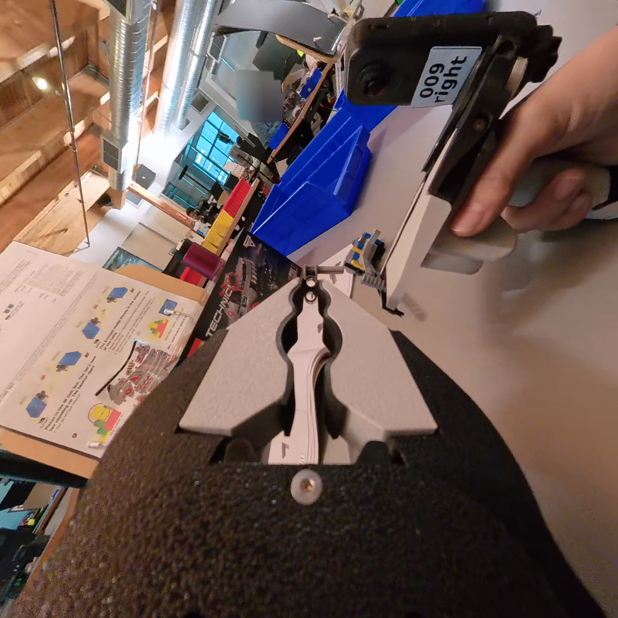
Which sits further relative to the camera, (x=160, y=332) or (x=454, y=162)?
(x=160, y=332)

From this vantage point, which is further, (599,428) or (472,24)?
(472,24)

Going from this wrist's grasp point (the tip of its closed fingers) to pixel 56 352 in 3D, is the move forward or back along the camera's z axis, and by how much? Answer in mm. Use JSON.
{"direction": "forward", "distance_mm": 282}

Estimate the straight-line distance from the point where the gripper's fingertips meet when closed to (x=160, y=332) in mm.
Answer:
424

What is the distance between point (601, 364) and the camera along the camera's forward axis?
0.138 m

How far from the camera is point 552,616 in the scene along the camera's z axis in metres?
0.037

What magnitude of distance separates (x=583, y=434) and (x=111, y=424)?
1.769ft

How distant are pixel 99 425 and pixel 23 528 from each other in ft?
13.252

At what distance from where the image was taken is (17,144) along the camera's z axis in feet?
11.092

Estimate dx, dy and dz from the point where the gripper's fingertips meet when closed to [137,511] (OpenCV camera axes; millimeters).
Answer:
(-31, 51, -105)

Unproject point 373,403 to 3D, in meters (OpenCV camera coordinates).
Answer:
(0.017, 0.026, 0.070)

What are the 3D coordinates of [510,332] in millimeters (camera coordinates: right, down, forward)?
(139, 17, 179)

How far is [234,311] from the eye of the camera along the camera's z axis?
0.412 meters

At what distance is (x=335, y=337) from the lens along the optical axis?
98 millimetres

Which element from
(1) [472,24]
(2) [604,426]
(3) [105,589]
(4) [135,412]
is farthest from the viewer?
(1) [472,24]

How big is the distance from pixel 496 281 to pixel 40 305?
0.678 m

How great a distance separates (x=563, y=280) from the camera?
16.9 cm

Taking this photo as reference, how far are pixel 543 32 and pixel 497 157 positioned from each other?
0.098m

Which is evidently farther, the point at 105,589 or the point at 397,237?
the point at 397,237

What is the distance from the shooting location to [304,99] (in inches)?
122.21

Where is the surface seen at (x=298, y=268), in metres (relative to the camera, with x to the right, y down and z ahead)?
(-0.021, -0.083, 0.536)

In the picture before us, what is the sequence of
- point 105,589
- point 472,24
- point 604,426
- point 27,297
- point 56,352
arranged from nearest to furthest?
1. point 105,589
2. point 604,426
3. point 472,24
4. point 56,352
5. point 27,297

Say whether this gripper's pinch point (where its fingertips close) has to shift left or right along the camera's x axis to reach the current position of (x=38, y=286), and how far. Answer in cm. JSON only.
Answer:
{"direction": "left", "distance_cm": 49.8}

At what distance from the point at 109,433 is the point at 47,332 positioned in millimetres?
212

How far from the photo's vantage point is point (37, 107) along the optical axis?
355.8 centimetres

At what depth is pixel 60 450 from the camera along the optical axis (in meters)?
0.387

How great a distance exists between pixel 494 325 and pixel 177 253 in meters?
0.597
